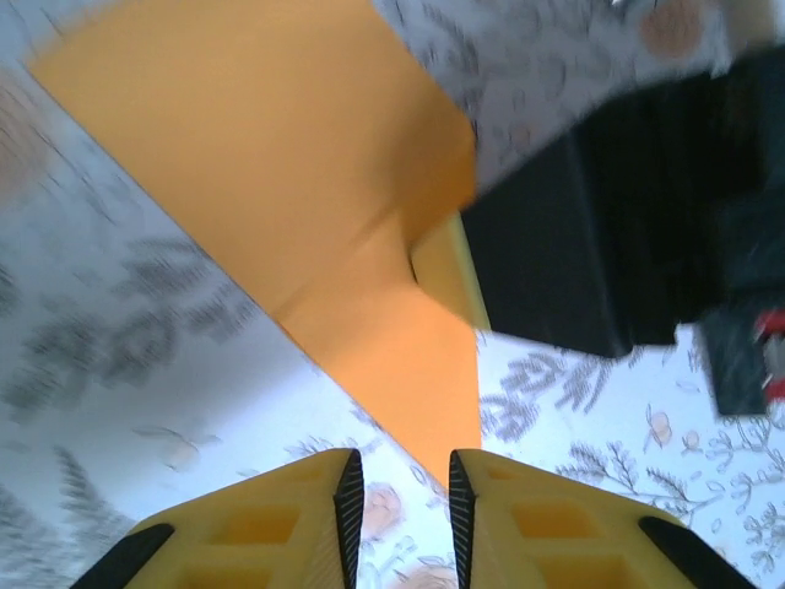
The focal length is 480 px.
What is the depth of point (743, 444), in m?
0.217
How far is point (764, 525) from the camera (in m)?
0.220
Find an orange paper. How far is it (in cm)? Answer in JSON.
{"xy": [282, 125], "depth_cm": 15.3}
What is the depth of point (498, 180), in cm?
11.9
